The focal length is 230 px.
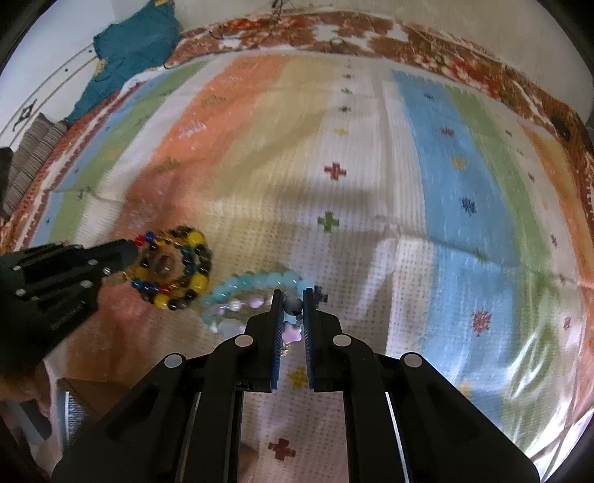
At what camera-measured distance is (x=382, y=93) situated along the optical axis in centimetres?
26.5

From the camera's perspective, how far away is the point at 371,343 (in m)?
0.132

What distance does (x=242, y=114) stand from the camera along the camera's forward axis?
251 millimetres

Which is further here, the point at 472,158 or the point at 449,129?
the point at 449,129

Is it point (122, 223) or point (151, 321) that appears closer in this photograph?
point (151, 321)

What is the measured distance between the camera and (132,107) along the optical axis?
1.067ft

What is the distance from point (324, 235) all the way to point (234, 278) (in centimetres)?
7.3

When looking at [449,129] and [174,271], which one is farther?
[449,129]

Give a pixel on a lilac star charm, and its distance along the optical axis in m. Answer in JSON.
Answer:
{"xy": [290, 330], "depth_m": 0.126}

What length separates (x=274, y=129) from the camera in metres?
0.231

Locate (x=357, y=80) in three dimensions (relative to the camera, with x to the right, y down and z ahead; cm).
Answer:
(9.7, -25.7, 28.6)

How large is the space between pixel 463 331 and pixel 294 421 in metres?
0.138

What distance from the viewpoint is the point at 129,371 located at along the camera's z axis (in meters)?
0.130

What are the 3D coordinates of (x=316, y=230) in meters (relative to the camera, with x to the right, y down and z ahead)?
(0.015, -0.009, 0.171)

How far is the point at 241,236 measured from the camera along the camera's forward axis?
0.576 ft

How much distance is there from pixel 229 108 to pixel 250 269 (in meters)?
0.229

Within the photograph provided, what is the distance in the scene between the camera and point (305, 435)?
0.109 m

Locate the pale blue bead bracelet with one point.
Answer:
[256,286]

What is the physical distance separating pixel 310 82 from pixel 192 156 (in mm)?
209
